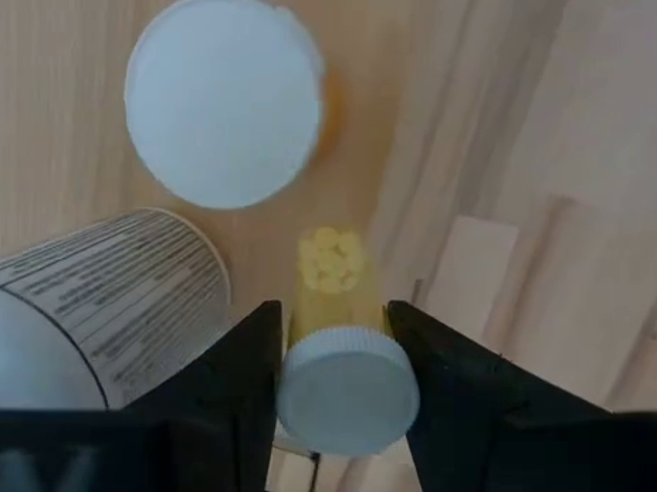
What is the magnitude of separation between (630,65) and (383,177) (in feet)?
0.489

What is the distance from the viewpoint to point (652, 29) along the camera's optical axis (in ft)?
0.853

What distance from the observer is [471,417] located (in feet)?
0.221

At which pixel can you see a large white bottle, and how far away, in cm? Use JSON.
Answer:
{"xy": [54, 321], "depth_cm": 9.7}

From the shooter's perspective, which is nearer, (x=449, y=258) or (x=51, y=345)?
(x=51, y=345)

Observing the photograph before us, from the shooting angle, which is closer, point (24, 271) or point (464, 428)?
point (464, 428)

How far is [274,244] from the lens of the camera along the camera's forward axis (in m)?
0.170

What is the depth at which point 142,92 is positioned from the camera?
0.090 meters

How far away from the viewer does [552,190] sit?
29.2 centimetres

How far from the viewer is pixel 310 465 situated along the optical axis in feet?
1.251

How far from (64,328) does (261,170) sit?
56mm

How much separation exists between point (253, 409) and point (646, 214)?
30.4 centimetres

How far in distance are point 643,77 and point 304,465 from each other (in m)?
0.360

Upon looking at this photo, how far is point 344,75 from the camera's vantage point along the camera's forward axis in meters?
0.287

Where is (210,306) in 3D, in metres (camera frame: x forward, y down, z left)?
(0.158, 0.021, 0.041)

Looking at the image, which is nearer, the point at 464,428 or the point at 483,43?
the point at 464,428

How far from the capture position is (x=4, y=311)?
0.303 ft

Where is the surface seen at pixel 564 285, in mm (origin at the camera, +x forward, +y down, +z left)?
(308, 26, -153)

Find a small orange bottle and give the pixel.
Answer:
[329, 271]
